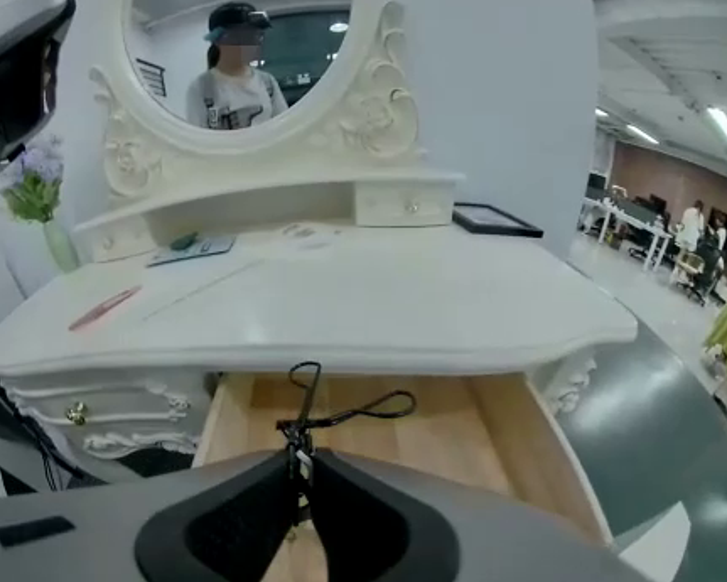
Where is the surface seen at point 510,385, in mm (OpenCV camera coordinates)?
(154, 92, 241)

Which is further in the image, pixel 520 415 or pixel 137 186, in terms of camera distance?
pixel 137 186

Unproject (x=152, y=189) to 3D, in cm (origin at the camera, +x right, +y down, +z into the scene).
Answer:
(-43.5, -23.6, 42.2)

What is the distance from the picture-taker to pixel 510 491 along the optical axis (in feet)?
0.647

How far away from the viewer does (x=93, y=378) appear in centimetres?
17.5

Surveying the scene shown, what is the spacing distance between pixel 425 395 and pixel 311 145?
46.7 cm

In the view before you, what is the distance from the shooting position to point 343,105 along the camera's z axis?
42.6 centimetres

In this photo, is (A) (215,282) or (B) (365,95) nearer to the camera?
(A) (215,282)

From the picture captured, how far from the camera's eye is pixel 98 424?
0.205 meters

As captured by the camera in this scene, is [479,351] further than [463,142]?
No

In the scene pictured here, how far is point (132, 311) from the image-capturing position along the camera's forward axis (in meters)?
0.214

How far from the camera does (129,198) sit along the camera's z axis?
1.355 ft

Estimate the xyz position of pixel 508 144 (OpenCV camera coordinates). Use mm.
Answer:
(333, -333, 525)

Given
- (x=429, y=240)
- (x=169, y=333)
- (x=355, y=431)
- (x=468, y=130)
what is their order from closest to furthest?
(x=169, y=333), (x=355, y=431), (x=429, y=240), (x=468, y=130)

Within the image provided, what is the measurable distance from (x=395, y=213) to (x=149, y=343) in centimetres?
38.9

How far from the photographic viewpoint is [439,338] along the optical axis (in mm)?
197

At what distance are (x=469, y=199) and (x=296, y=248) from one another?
447 mm

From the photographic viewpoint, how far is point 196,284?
266mm

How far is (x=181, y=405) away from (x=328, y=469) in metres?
0.243

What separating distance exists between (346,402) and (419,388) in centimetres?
9.3

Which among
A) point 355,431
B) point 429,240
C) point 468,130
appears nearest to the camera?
point 355,431

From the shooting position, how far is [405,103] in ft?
1.433

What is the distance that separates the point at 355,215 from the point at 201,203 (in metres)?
0.293
